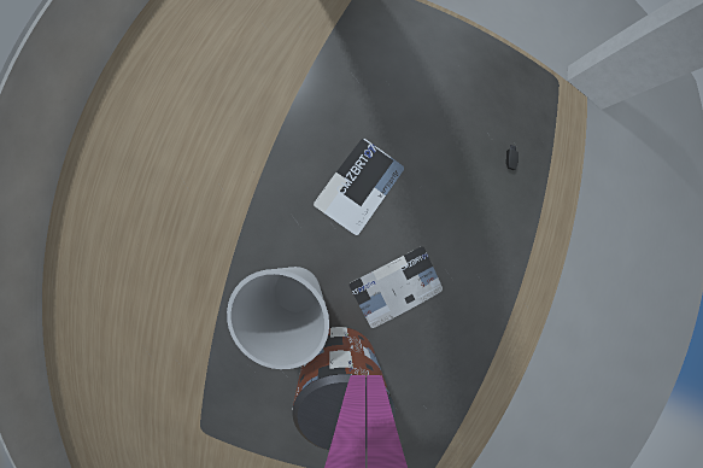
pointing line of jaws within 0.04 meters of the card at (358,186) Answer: no
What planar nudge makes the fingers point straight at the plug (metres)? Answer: right by 0.169 meters, up by 0.111 meters
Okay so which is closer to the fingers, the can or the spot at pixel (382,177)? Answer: the can
